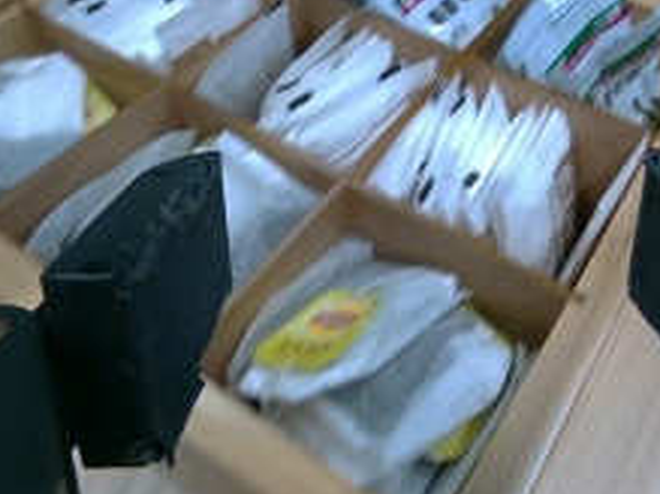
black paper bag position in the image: can't see any black paper bag
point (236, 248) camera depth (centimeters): 18.8
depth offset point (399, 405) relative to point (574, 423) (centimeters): -5.7
